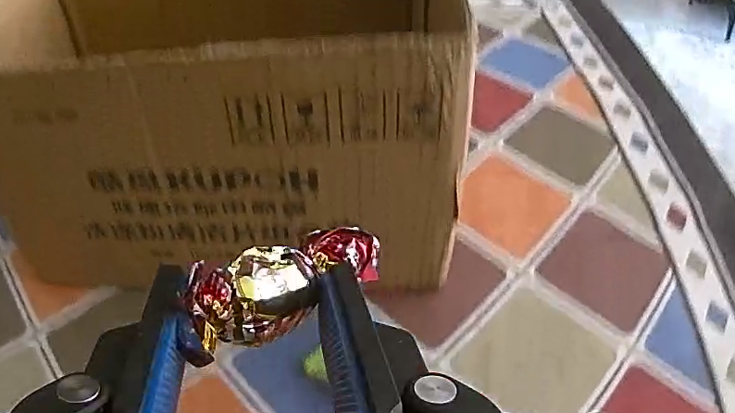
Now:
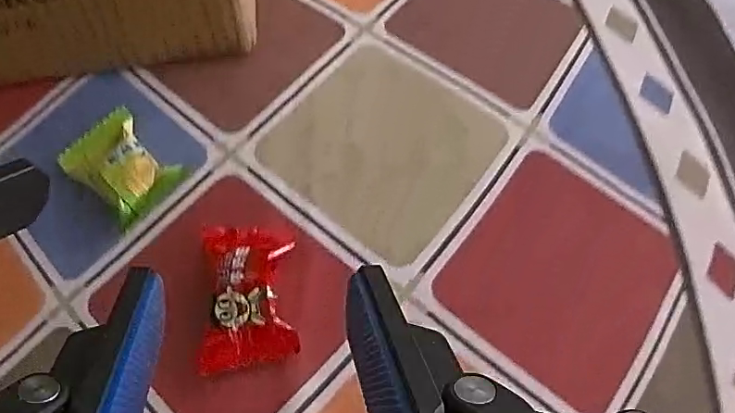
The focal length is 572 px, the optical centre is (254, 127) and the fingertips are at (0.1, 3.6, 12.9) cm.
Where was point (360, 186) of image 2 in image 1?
[520, 392]
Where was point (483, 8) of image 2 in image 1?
[602, 256]
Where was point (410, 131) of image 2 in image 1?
[552, 352]
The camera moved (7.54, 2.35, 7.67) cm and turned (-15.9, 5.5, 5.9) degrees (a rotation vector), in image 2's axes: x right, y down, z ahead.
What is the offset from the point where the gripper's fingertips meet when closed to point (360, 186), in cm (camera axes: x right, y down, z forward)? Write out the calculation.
Same point in image 1: (520, 392)
Lens distortion: too large to triangulate
Estimated depth ≈ 18.3 cm
Right of the camera = (x − centre x) × depth / focal length = (360 − 254) × 18.3 / 572 = 3.4 cm
Down from the camera = (y − centre y) × depth / focal length = (186 − 127) × 18.3 / 572 = 1.9 cm
From the fingertips = (right, down, depth) − fingertips = (3.4, 1.9, 18.3) − (0.1, 3.6, 12.9) = (3.3, -1.7, 5.4) cm
Between the fingers? no
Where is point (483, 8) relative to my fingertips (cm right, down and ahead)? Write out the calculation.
Same point in image 1: (602, 256)
Lens distortion: too large to triangulate
Estimated depth ≈ 22.1 cm
Right of the camera ≈ 9.5 cm
Down from the camera ≈ -5.0 cm
From the fingertips = (right, down, depth) − fingertips = (9.5, -5.0, 22.1) − (0.1, 3.6, 12.9) = (9.4, -8.6, 9.2) cm
Between the fingers? no
